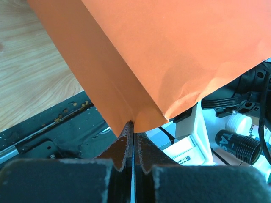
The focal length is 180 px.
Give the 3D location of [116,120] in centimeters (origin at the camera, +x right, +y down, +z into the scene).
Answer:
(-1.6, 1.7, 16.0)

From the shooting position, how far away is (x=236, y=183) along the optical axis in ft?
0.102

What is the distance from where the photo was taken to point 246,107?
178 millimetres

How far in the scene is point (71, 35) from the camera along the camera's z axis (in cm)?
16.5

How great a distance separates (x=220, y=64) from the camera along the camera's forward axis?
12.3 centimetres

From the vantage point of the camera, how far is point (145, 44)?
123mm

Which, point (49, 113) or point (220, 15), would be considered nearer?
point (220, 15)

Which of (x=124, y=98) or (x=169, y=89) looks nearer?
(x=169, y=89)

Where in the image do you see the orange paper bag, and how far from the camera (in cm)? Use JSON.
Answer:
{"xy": [172, 55], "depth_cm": 12.2}

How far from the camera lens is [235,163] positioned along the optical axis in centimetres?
66.7

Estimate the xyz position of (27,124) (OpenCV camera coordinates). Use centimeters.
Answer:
(-19.0, 4.0, 31.9)

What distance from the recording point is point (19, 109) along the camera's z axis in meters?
0.288

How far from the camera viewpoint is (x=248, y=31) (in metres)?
0.134

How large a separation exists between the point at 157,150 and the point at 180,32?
0.274ft

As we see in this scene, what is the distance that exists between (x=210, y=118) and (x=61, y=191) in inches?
26.68

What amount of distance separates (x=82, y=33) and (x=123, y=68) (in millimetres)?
52

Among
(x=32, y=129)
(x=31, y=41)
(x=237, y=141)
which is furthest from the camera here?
(x=237, y=141)

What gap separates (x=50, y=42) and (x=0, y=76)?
8.7 cm
